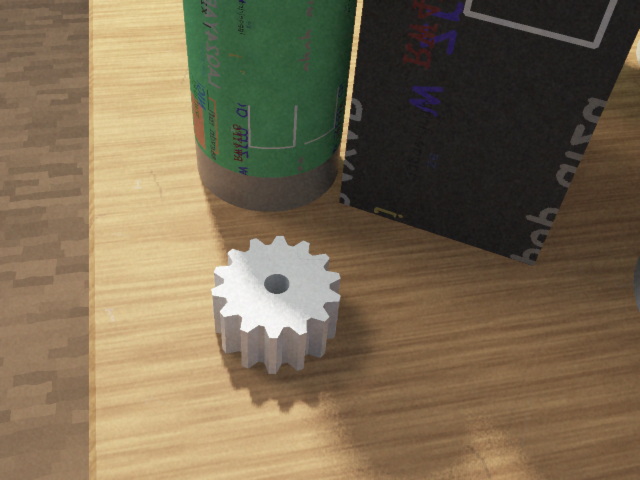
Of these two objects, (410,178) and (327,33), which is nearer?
(327,33)

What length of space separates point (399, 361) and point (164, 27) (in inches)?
7.10

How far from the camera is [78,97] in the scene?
49.82 inches

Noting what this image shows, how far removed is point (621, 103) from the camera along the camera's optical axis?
10.97 inches

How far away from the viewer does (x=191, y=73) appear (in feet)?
0.672

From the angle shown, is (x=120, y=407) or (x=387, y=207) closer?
(x=120, y=407)

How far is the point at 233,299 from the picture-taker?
182 mm

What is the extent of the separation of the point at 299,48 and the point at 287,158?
37mm

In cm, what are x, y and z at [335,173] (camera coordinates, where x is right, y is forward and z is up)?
(0.5, 23.6, 2.2)

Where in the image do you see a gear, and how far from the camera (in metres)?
[275,316], 0.179 metres

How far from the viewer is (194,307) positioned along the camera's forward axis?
7.87 inches

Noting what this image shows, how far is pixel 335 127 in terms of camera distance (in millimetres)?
216

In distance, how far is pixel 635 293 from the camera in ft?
0.699

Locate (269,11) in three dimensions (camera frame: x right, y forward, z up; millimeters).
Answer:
(-12, 174, 56)

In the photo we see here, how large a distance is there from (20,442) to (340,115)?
29.95 inches

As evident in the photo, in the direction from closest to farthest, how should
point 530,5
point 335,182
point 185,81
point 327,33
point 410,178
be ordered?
point 530,5, point 327,33, point 410,178, point 335,182, point 185,81

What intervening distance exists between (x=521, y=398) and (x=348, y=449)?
49 millimetres

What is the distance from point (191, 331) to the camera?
19.4 cm
